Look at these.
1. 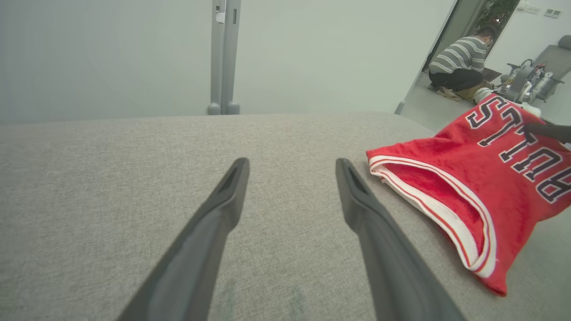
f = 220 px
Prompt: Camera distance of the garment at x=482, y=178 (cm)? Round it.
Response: about 26 cm

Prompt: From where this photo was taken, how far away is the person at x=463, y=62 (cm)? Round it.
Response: about 231 cm

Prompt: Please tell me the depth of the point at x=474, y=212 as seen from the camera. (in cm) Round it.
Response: about 23 cm

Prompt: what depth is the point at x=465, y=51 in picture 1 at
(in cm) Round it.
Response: about 227 cm

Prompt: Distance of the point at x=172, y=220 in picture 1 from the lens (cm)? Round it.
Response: about 17 cm

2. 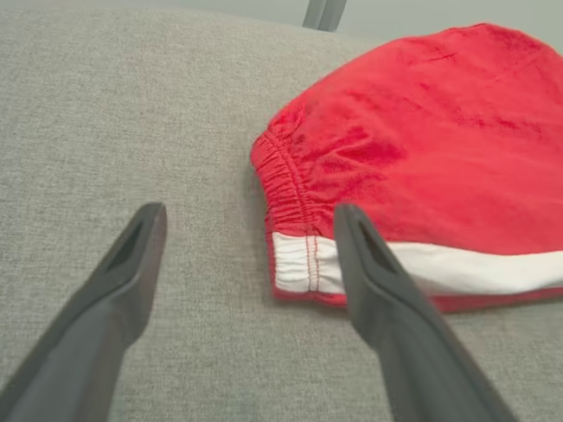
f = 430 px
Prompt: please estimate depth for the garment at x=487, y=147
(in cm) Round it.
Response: about 25 cm

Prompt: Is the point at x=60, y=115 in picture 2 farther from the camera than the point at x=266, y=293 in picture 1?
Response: yes

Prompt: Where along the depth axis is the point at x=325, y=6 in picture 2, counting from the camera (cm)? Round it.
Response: about 72 cm

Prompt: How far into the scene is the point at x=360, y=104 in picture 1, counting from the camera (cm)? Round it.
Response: about 99 cm

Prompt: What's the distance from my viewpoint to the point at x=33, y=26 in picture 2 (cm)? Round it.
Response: about 27 cm

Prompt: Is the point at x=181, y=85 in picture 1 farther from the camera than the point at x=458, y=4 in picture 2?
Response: no

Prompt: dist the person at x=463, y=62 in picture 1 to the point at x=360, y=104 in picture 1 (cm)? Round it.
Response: about 223 cm

